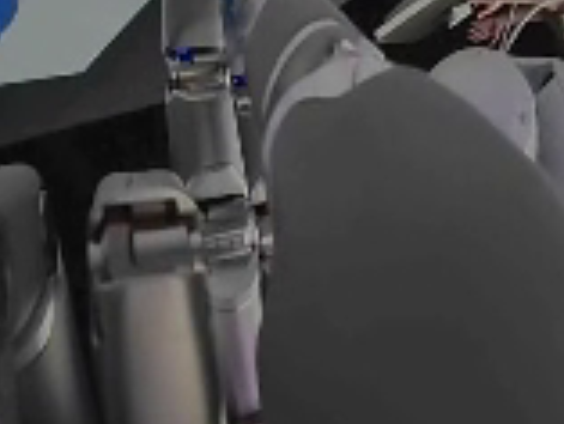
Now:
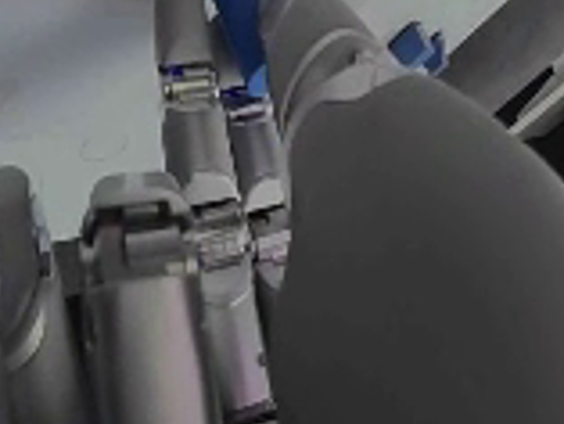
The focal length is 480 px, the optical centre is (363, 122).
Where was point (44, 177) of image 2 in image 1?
out of view
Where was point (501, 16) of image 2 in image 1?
out of view
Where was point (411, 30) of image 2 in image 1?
out of view
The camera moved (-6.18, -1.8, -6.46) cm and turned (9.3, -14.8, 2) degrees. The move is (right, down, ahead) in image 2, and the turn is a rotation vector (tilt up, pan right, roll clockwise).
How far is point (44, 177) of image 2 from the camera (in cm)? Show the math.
In image 1: out of view, so can't triangulate
Estimated depth ≈ 17.3 cm
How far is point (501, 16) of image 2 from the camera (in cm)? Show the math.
In image 1: out of view, so can't triangulate
Estimated depth ≈ 38.5 cm
